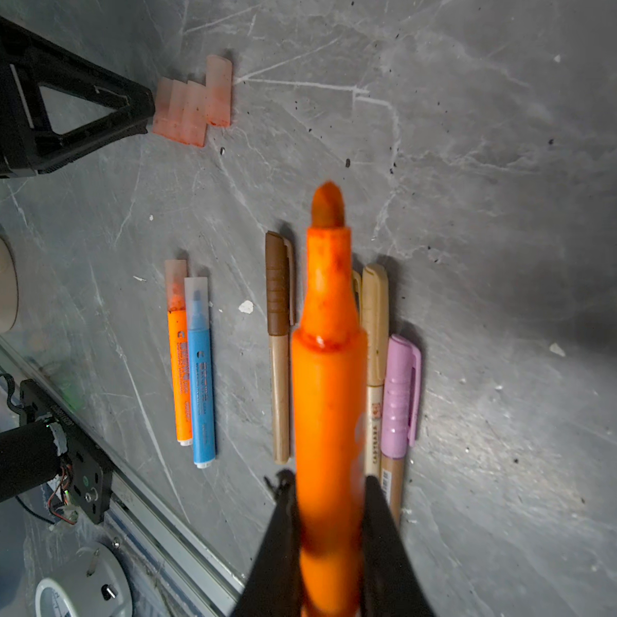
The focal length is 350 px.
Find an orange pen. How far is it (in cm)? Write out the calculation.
Pixel: (177, 268)
Endpoints: (175, 259), (181, 444)
Apparent size = sqrt((181 - 175)^2 + (444 - 259)^2) = 185 px
True size: about 13.0 cm
Distance from the camera = focal length * true size / apparent size = 350 * 13.0 / 185 = 24.6 cm
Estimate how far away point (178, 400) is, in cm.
25.9
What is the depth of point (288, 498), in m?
0.087
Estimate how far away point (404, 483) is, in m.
0.185
